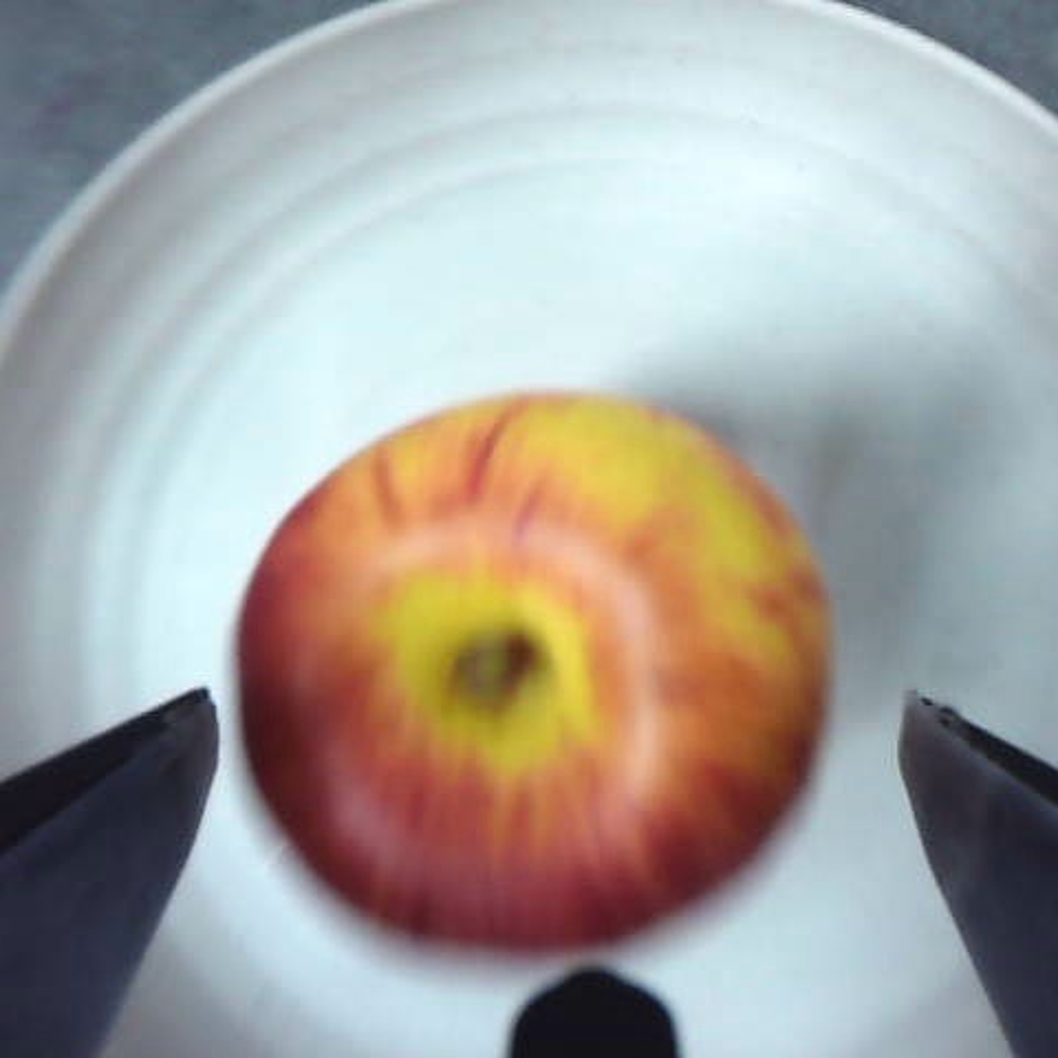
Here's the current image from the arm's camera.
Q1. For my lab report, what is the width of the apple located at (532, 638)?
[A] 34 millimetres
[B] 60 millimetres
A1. [B] 60 millimetres

